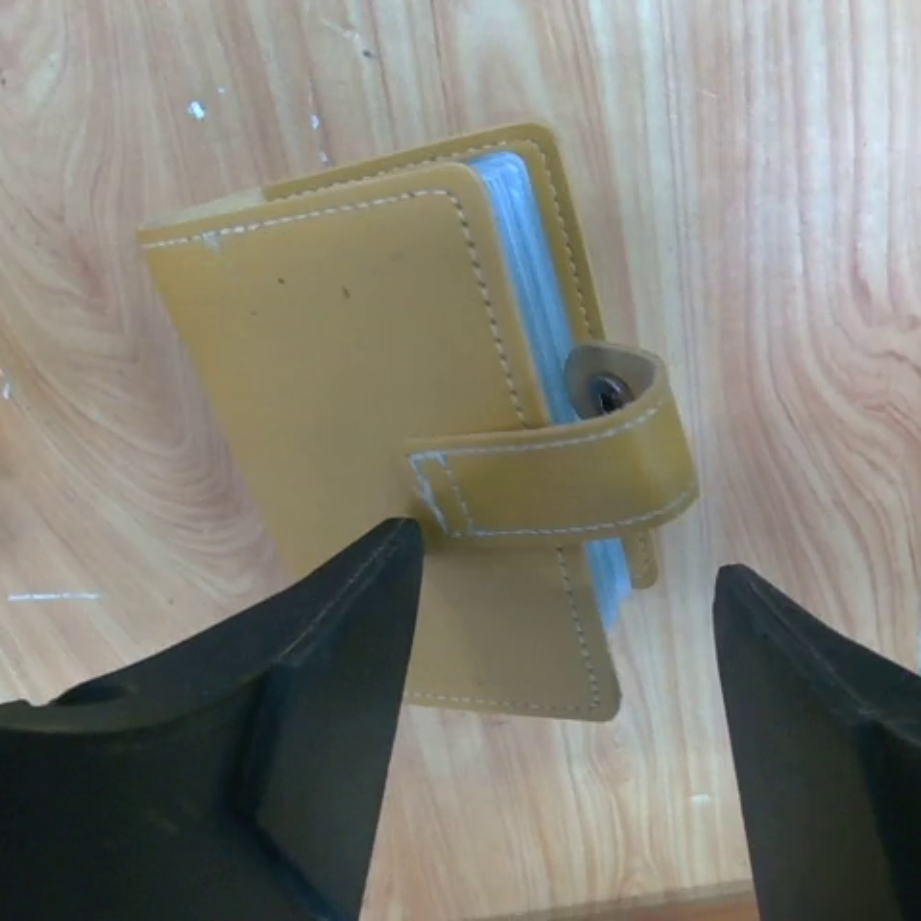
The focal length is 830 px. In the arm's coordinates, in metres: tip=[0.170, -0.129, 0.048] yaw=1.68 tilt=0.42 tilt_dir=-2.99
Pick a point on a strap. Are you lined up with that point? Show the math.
Strap: pixel (557, 480)
Where the gripper would land: (565, 572)
Error right in the image ≈ -0.001 m
Error up in the image ≈ 0.024 m
Image right, in the arm's axes = (cos(yaw), sin(yaw)) = (cos(1.68), sin(1.68)) = (-0.109, 0.994)
Image up, in the arm's axes = (-sin(yaw), cos(yaw)) = (-0.994, -0.109)
Move = error right × image right + error up × image up = -0.001 × (-0.109, 0.994) + 0.024 × (-0.994, -0.109) = (-0.024, -0.004) m
New position = tip + move = (0.170, -0.129) + (-0.024, -0.004) = (0.146, -0.133) m
Length of the move = √((-0.024)² + (-0.004)²) = 0.024 m
Lined up (within 0.02 m)? 0.024 ≥ 0.02, so no
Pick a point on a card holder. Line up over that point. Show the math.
Card holder: pixel (375, 384)
Where the gripper would land: (565, 572)
Error right in the image ≈ -0.030 m
Error up in the image ≈ 0.036 m
Image right, in the arm's axes = (cos(yaw), sin(yaw)) = (cos(1.68), sin(1.68)) = (-0.109, 0.994)
Image up, in the arm's axes = (-sin(yaw), cos(yaw)) = (-0.994, -0.109)
Move = error right × image right + error up × image up = -0.030 × (-0.109, 0.994) + 0.036 × (-0.994, -0.109) = (-0.033, -0.034) m
New position = tip + move = (0.170, -0.129) + (-0.033, -0.034) = (0.137, -0.163) m
Length of the move = √((-0.033)² + (-0.034)²) = 0.047 m
Already lined up (within 0.02 m)? 0.047 ≥ 0.02, so no
